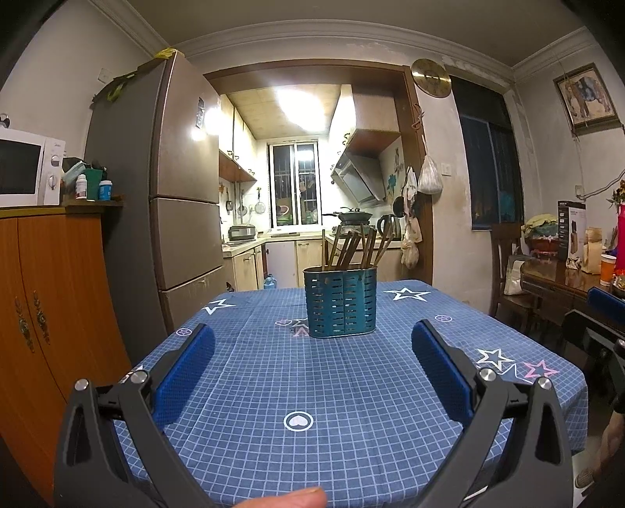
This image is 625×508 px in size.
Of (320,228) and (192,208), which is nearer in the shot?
(192,208)

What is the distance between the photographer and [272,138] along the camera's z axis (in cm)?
337.6

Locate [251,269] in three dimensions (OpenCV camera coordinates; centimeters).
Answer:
(-57.7, 10.4, 221.2)

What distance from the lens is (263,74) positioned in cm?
129.8

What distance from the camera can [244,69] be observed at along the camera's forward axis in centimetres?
123.2

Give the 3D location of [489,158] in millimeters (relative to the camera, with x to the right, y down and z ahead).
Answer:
(1459, -832, 1458)

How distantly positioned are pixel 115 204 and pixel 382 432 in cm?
105.3

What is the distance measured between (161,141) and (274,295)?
0.725 m

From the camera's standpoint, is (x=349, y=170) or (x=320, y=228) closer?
(x=349, y=170)

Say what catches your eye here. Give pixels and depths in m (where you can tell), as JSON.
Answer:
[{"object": "blue star-print cloth", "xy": [320, 395], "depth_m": 0.299}, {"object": "tall fridge", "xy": [180, 203], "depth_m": 0.864}, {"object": "teal perforated metal utensil holder", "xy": [341, 302], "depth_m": 0.469}, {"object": "orange cabinet", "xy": [55, 297]}, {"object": "microwave", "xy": [27, 172]}, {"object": "chair", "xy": [498, 268], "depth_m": 1.437}]

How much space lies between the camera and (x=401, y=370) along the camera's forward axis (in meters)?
0.336

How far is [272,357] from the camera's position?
41.1 centimetres

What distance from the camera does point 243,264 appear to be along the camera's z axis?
1.962m

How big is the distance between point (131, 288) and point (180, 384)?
974mm

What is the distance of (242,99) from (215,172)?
1465mm

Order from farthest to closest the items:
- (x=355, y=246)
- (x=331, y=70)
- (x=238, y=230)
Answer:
(x=238, y=230) → (x=331, y=70) → (x=355, y=246)

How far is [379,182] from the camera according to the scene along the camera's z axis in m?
2.255

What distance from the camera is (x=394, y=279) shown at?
1756mm
